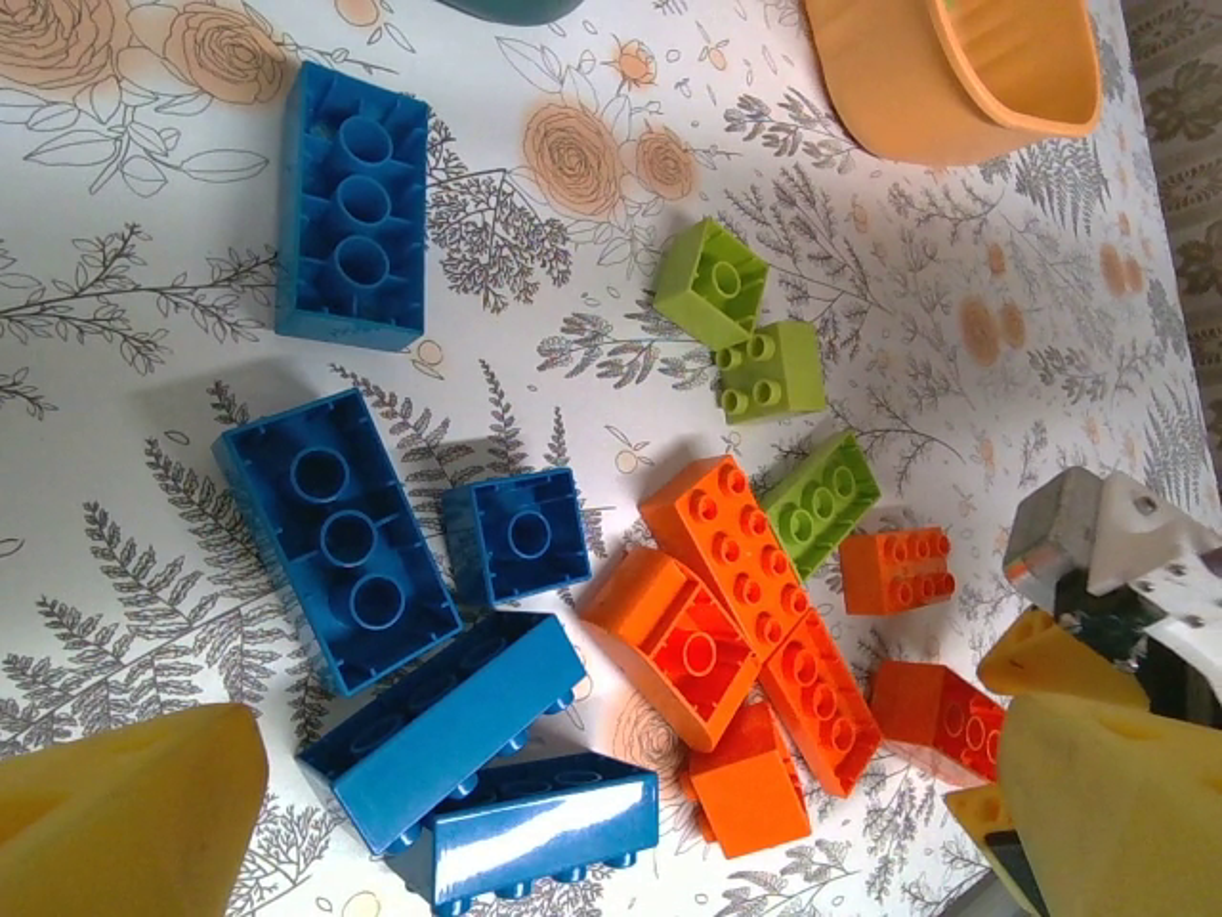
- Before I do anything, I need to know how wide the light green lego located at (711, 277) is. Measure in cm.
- 3.9 centimetres.
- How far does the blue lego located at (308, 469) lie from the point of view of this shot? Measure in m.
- 0.173 metres.
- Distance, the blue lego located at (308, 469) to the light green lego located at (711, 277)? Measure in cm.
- 14.5 centimetres.
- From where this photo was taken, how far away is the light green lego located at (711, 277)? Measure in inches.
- 9.9 inches.
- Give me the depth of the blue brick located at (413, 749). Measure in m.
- 0.162 metres.
